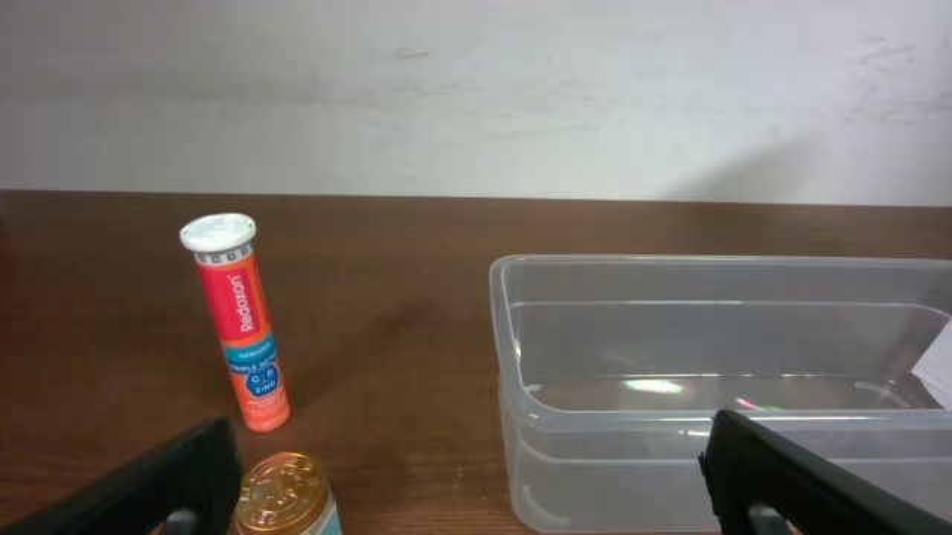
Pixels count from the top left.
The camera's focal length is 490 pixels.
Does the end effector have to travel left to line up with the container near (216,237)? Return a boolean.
true
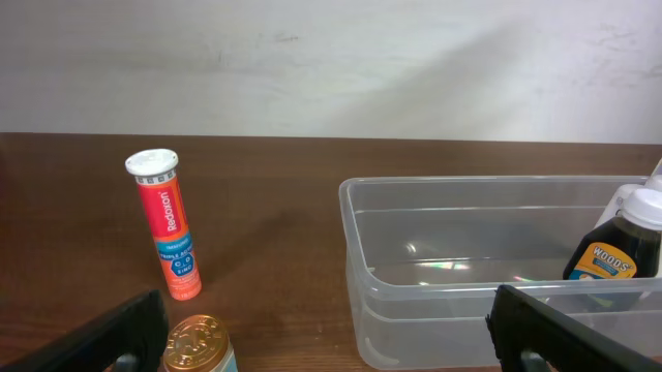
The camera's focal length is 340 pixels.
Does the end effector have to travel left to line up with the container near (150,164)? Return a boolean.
true
